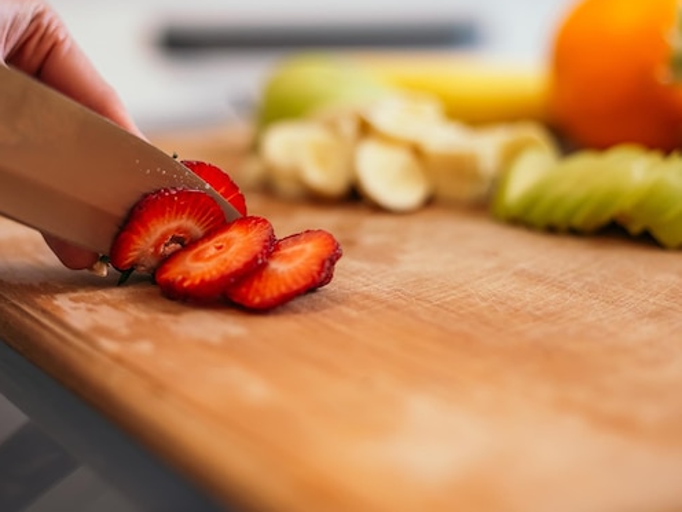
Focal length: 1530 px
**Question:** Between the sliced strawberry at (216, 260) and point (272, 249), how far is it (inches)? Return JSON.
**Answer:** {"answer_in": 0.7}

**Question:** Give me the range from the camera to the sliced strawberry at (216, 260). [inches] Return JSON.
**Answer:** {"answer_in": 15.4}

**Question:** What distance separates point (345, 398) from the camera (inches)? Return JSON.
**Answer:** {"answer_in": 13.1}

